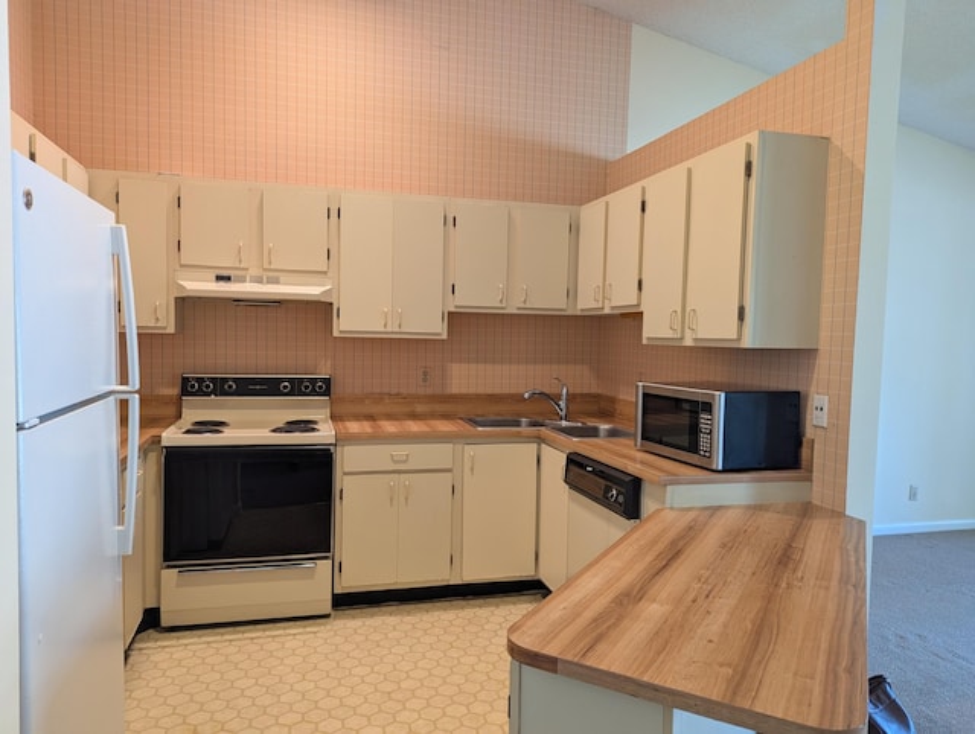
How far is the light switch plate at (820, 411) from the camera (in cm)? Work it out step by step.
Opposite edges: (821, 394), (820, 428)
Real span ≈ 12.2 cm
Span in pixels = sqrt((821 - 820)^2 + (428 - 394)^2) = 34 px
Focal length ≈ 650 px
Distance from the camera = focal length * real span / span in pixels = 650 * 12.2 / 34 = 233.2 cm
